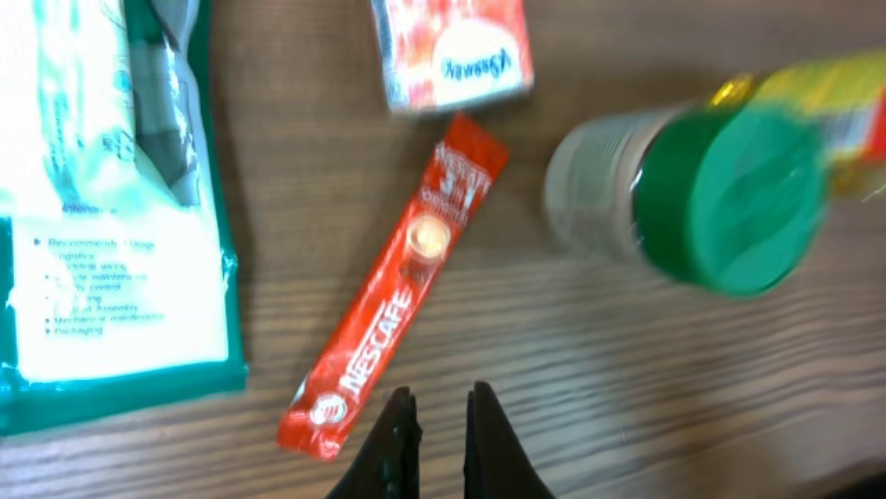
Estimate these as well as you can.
Wiping the photo from its right edge toward its left edge, which gets reached sooner, the green packet at (121, 344) or the orange-red plastic snack packet at (468, 161)?
the orange-red plastic snack packet
Which side of the green packet at (121, 344), right or left in the camera view, faces away from the orange-red plastic snack packet at (468, 161)?
left
After applying np.flipud to the image, which would appear lower, the green packet at (121, 344) or the orange-red plastic snack packet at (468, 161)?
the orange-red plastic snack packet
